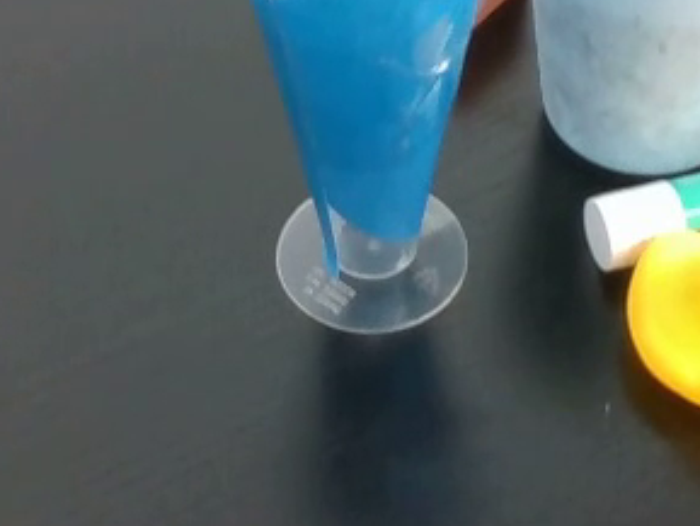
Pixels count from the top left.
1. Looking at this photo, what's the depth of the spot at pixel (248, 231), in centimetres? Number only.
43.3
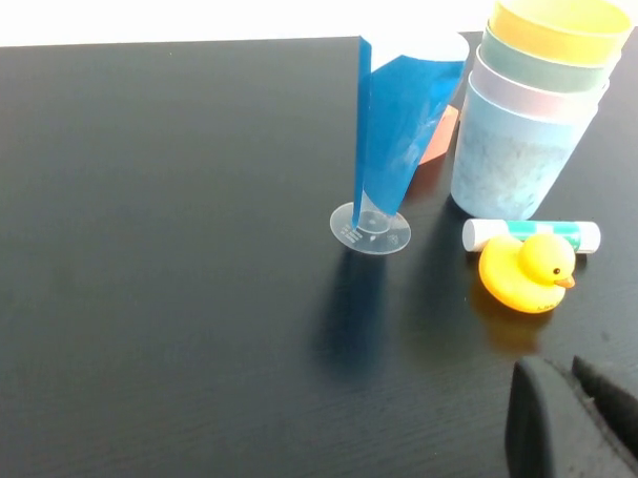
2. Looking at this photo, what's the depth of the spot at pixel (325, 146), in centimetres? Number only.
50.9
